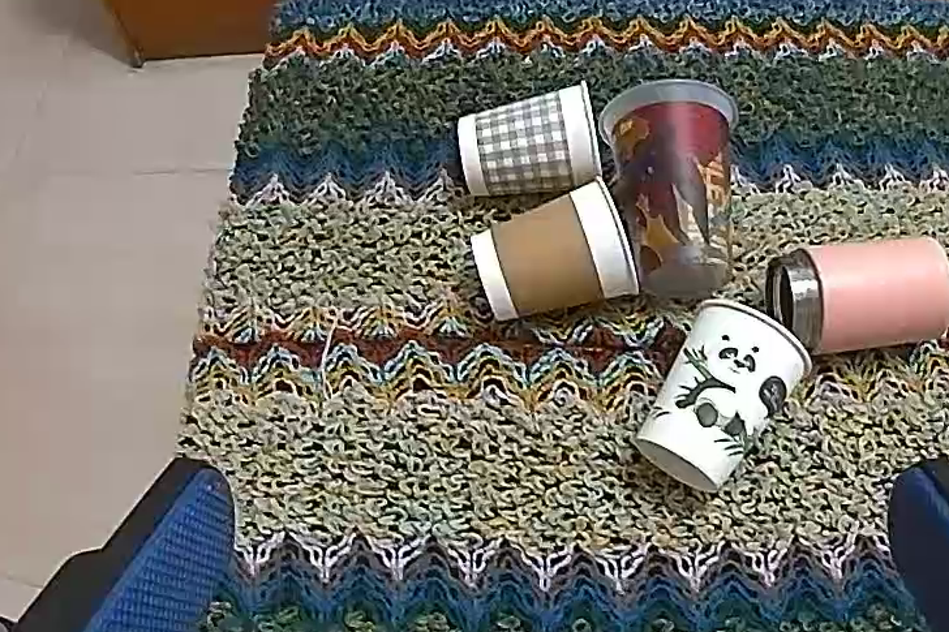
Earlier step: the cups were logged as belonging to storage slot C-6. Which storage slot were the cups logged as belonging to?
The cups were logged as belonging to storage slot C-6.
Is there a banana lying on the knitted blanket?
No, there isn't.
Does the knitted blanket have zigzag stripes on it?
Yes, the blanket has several zigzag stripes in different colours.
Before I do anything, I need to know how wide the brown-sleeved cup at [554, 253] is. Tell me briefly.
82 millimeters, roughly.
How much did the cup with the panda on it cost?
I can't tell the panda cup's price from a photo.
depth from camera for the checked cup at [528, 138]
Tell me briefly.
Depth: 488 millimeters.
